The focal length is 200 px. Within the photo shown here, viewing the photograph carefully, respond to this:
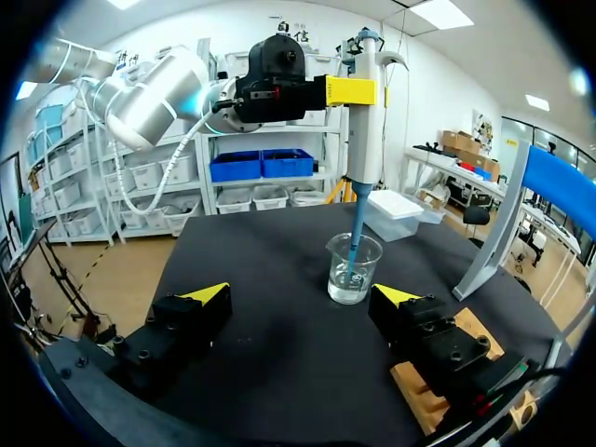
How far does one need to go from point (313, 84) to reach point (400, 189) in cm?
266.3

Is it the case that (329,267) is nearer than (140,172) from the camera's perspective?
Yes

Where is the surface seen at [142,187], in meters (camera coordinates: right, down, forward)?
(-1.463, -0.276, 1.355)

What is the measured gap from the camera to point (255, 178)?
154.3 cm

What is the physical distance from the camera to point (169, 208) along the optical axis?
148.0 cm

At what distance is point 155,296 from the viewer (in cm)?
22.7

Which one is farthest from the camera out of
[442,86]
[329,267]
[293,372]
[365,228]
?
[442,86]

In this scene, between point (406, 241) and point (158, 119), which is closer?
point (158, 119)

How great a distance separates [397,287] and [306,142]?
201.8cm

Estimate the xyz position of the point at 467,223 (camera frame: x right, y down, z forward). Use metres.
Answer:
(1.190, 0.039, 1.047)

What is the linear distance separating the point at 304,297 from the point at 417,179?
258.8 centimetres

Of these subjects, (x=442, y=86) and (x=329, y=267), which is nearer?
(x=329, y=267)

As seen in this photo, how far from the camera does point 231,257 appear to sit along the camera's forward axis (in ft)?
1.10

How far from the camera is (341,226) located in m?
0.44

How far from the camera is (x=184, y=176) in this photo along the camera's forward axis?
57.35 inches

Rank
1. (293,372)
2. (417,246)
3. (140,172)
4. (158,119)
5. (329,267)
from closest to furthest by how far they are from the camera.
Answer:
(293,372)
(158,119)
(329,267)
(417,246)
(140,172)

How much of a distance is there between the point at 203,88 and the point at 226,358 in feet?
1.26

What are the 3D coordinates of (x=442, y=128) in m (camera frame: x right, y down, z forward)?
(2.334, -1.472, 2.394)

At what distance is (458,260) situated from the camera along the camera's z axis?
0.31 meters

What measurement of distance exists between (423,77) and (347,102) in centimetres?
320.3

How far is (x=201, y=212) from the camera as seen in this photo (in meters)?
1.67

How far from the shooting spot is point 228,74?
3.751 ft

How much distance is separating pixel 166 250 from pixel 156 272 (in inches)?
12.18
